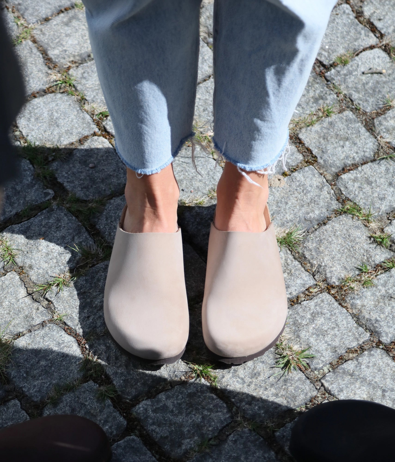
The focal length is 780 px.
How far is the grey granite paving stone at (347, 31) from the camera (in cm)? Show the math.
Opposite edges: (316, 57), (372, 32)
Actual size ≈ 9.5 cm
Size in pixels = √((372 - 316)² + (57 - 32)²) = 61 px
Distance = focal length · actual size / size in pixels = 780 · 9.5 / 61 = 121.5 cm
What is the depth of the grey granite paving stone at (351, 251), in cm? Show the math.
Opposite edges: (311, 263), (364, 225)
Actual size ≈ 8.6 cm
Size in pixels = √((364 - 311)² + (263 - 225)²) = 65 px
Distance = focal length · actual size / size in pixels = 780 · 8.6 / 65 = 103.2 cm
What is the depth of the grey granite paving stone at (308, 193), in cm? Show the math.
Opposite edges: (268, 204), (340, 204)
Actual size ≈ 9.8 cm
Size in pixels = 340 - 268 = 72 px
Distance = focal length · actual size / size in pixels = 780 · 9.8 / 72 = 106.2 cm
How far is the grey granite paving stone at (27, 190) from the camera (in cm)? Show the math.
Opposite edges: (0, 217), (53, 191)
Actual size ≈ 8.0 cm
Size in pixels = √((53 - 0)² + (217 - 191)²) = 59 px
Distance = focal length · actual size / size in pixels = 780 · 8.0 / 59 = 105.8 cm
